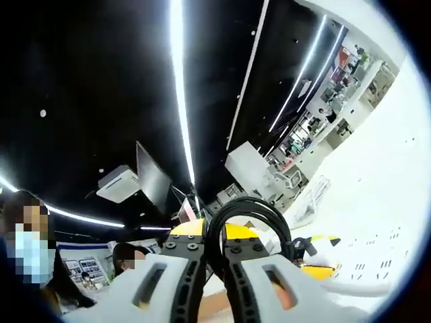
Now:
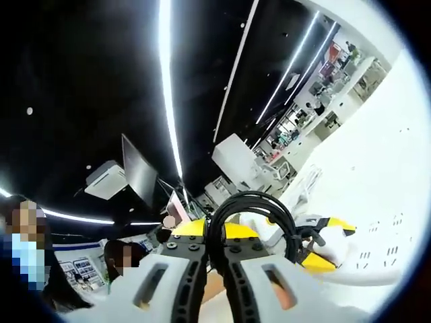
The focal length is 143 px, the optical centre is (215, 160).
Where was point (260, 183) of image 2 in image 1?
[272, 192]
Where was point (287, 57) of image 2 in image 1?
[298, 63]
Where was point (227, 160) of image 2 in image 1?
[240, 168]
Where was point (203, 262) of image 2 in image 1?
on the gripper
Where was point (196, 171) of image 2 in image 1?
[208, 178]
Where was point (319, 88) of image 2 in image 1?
[331, 94]
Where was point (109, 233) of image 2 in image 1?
[118, 235]
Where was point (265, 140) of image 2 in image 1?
[278, 148]
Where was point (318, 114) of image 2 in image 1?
[330, 121]
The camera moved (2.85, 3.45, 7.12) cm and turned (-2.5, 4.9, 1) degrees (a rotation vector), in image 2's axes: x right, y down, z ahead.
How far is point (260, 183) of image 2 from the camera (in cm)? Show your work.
Match in image 1: (272, 192)
Lens distortion: too large to triangulate
Depth by eye ≈ 431.0 cm
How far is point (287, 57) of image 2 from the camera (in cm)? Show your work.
Match in image 1: (298, 63)
Lens distortion: too large to triangulate
Depth by eye ≈ 305.9 cm
